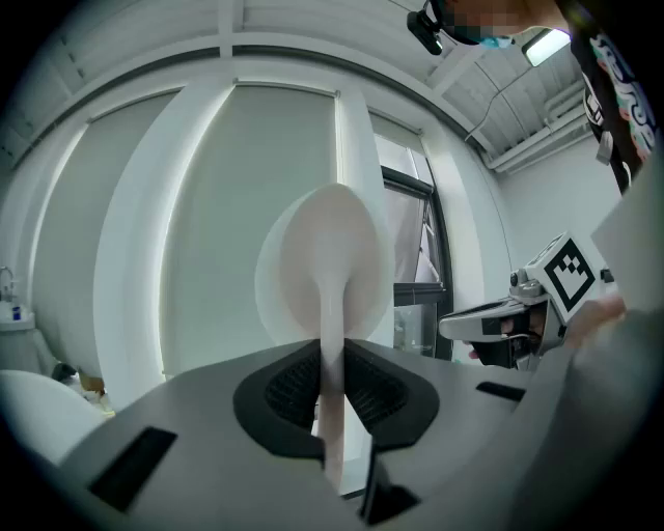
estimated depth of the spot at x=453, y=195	1014 mm
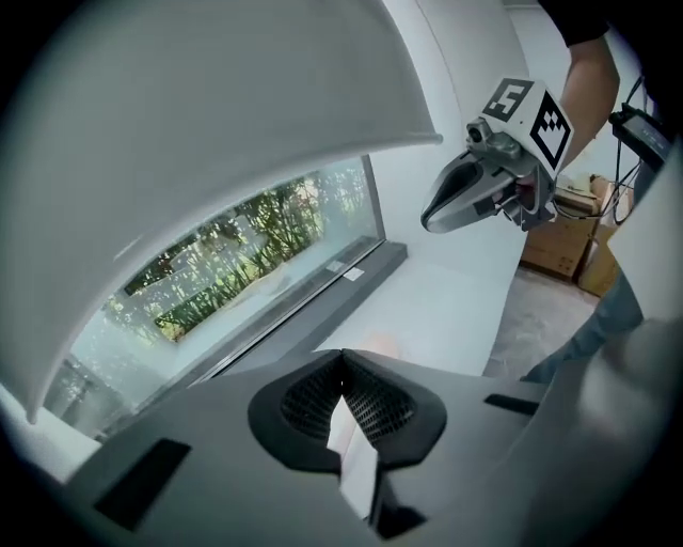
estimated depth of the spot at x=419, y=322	305 mm
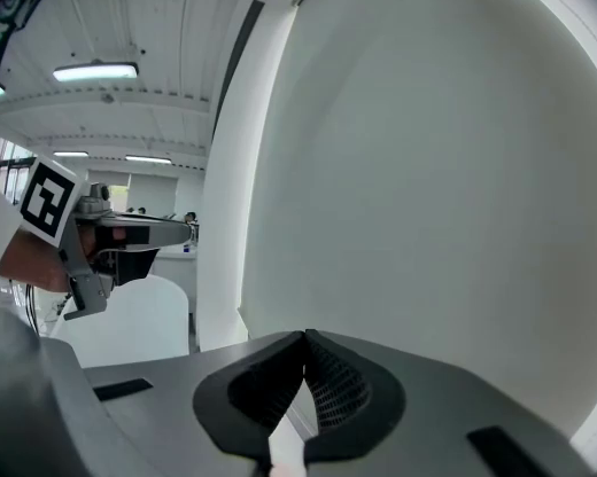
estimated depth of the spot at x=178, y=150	2785 mm
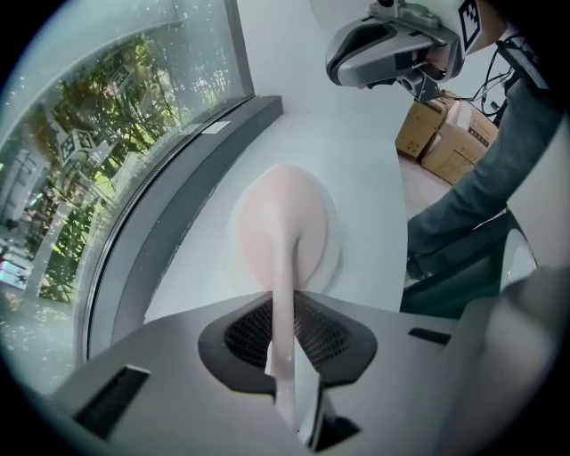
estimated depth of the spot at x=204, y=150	163 mm
